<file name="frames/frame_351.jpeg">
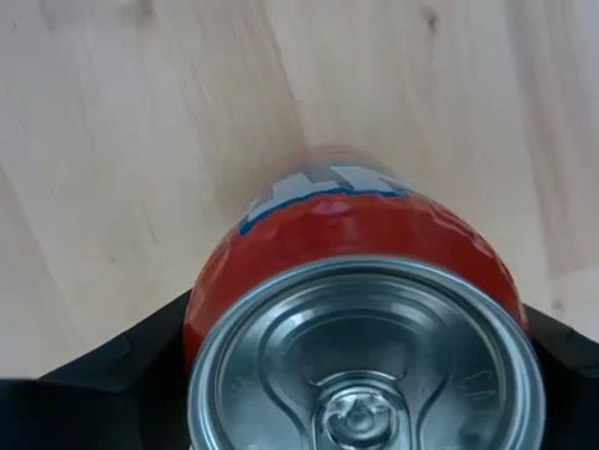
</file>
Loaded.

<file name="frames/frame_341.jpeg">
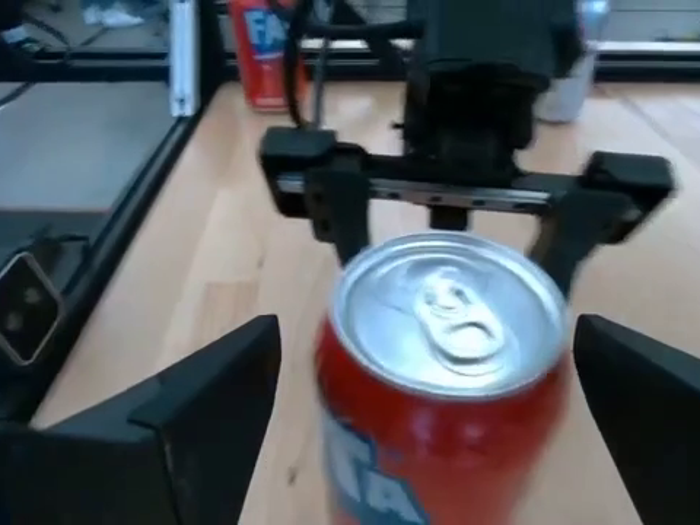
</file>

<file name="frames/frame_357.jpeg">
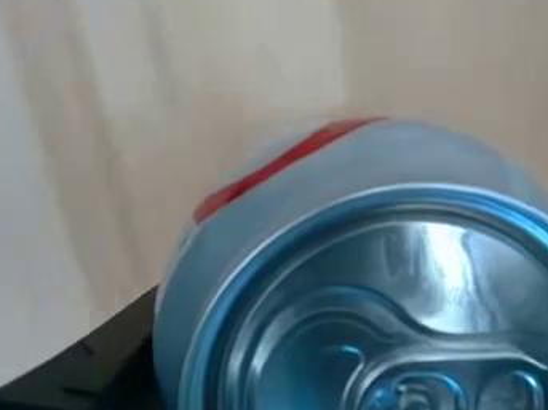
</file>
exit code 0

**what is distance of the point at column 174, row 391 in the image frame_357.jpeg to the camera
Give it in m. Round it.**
Approximately 0.07 m.

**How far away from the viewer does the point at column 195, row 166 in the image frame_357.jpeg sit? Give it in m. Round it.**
Approximately 0.20 m.

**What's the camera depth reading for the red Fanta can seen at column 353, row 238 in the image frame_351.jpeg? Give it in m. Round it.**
Approximately 0.06 m.

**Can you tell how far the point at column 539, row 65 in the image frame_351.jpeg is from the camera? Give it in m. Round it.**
Approximately 0.18 m.

